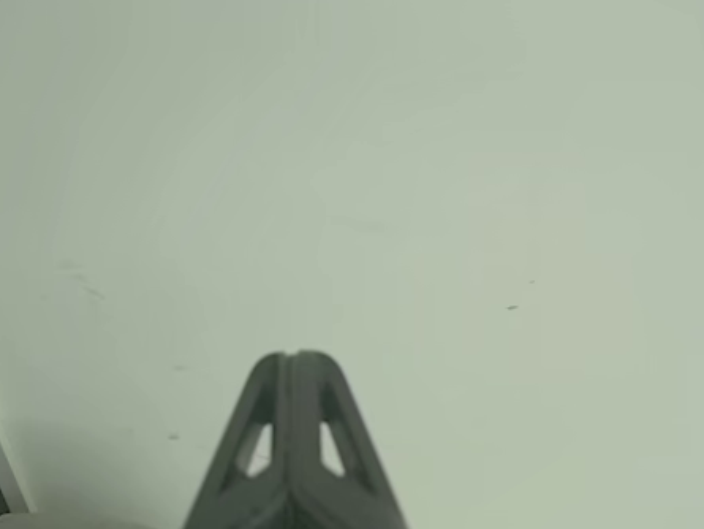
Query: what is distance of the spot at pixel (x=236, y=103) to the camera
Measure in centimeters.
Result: 51.8 cm.
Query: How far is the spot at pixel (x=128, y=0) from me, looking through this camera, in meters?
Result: 0.514 m.
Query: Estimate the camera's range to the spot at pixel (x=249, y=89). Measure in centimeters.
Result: 51.3 cm.
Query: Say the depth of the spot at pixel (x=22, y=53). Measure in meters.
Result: 0.535 m.
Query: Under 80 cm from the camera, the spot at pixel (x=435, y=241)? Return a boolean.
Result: True
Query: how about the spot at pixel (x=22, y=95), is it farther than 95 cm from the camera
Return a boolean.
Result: False
